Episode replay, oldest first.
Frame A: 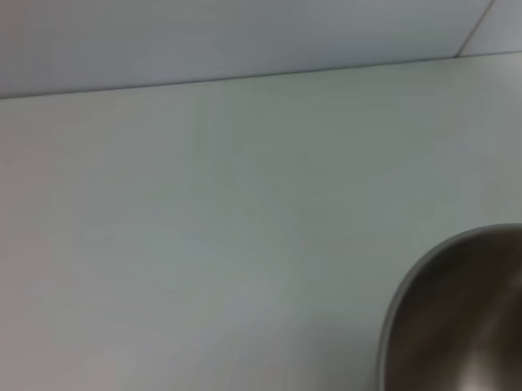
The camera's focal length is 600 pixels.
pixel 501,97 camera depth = 52.6 cm
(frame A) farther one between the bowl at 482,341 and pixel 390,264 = pixel 390,264
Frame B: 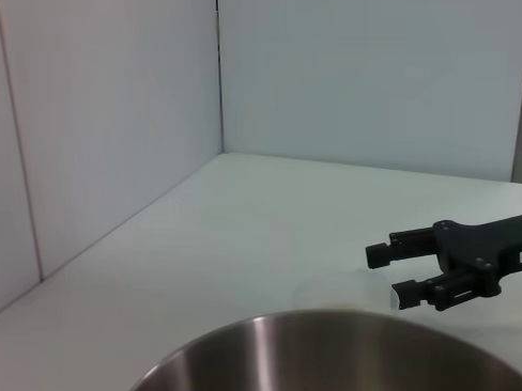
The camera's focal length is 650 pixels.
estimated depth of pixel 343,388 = 40.3 cm
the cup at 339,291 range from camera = 59.1 cm
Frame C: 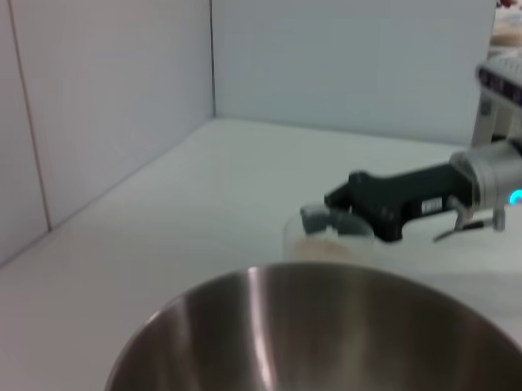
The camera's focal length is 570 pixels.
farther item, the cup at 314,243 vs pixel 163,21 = pixel 163,21
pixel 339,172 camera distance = 73.6 cm
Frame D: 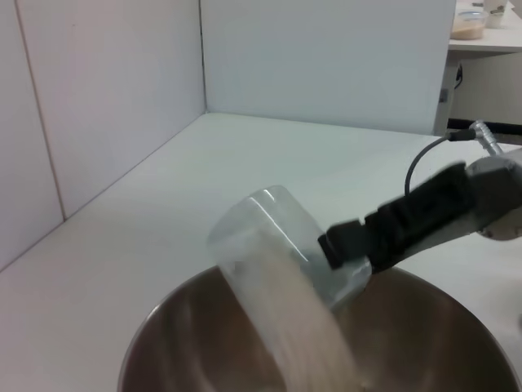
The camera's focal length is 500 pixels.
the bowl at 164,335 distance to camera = 33.2 cm
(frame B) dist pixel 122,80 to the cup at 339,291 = 31.9 cm
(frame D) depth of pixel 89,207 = 61.3 cm
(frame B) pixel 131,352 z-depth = 51.5 cm
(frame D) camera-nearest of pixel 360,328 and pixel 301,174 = pixel 360,328
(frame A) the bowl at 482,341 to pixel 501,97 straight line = 28.6 cm
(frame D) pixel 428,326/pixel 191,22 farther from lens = pixel 191,22
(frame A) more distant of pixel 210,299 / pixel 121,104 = pixel 121,104
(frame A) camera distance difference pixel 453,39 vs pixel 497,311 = 22.4 cm
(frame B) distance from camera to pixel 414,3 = 79.6 cm
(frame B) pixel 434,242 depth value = 52.9 cm
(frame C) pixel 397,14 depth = 78.0 cm
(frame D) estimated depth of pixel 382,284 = 37.2 cm
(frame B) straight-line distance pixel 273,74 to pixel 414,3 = 20.5 cm
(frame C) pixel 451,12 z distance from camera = 75.8 cm
